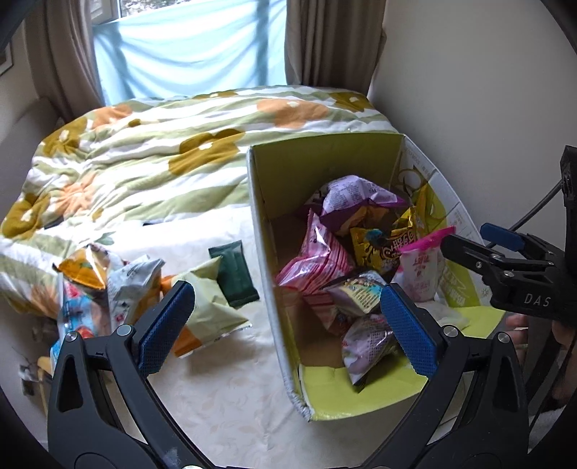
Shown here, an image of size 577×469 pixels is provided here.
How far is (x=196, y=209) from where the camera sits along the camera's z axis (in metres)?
0.581

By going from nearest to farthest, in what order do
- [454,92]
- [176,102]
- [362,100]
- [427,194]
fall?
1. [427,194]
2. [454,92]
3. [176,102]
4. [362,100]

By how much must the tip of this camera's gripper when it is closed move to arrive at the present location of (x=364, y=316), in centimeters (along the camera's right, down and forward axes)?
(7.0, 5.2, 5.2)

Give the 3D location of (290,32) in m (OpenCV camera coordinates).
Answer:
(0.014, -1.020, 0.869)

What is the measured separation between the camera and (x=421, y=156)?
0.278m

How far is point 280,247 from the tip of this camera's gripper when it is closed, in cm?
19.3

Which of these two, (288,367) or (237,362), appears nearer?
(288,367)

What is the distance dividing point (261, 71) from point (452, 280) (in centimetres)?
147.3

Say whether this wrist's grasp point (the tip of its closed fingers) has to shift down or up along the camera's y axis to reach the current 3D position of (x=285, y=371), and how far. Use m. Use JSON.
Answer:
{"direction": "down", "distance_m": 0.071}

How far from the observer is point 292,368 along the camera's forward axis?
0.451ft

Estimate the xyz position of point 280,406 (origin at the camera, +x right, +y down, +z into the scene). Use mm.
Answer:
(-10, 222, 201)

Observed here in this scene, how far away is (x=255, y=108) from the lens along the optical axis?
0.824 metres

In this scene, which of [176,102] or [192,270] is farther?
[176,102]

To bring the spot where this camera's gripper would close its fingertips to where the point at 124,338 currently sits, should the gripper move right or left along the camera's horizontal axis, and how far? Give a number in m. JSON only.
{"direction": "left", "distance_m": 0.061}

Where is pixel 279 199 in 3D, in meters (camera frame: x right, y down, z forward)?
(-0.013, -0.034, 0.326)

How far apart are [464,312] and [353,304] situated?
167 mm

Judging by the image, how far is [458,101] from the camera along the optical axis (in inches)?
23.14

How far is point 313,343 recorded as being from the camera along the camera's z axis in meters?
0.246

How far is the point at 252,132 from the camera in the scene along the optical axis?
76.6 cm

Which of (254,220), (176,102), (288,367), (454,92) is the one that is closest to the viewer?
(288,367)

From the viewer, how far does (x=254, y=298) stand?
28.0 centimetres

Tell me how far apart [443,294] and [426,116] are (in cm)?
91.8

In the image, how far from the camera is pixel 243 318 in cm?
23.7

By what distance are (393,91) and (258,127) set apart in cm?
82.5

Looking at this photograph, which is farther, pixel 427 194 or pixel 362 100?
pixel 362 100

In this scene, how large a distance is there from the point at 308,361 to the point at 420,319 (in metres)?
0.205

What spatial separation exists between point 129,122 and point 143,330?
1113 millimetres
